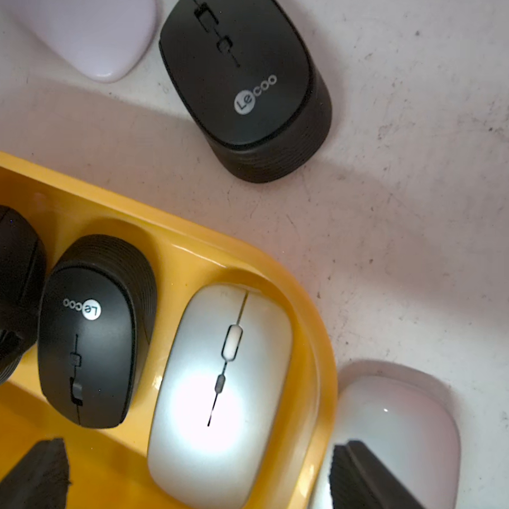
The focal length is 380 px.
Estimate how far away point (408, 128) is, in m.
0.178
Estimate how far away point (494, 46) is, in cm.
16.9
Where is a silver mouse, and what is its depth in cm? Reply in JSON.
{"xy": [226, 370], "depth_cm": 17.6}
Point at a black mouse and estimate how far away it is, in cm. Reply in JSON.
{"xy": [244, 77], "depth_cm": 16.6}
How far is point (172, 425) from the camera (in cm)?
18.3
